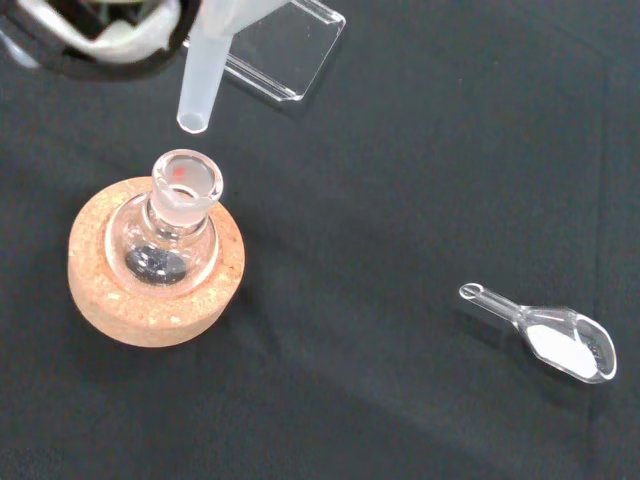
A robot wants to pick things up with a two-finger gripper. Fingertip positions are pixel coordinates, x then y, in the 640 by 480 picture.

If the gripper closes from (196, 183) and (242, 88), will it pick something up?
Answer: No

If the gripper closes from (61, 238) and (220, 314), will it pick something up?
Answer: No

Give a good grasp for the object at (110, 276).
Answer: [[99, 174], [254, 215]]

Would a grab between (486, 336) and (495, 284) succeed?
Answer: Yes

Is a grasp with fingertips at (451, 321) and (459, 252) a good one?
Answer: No

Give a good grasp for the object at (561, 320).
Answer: [[505, 365], [510, 277]]

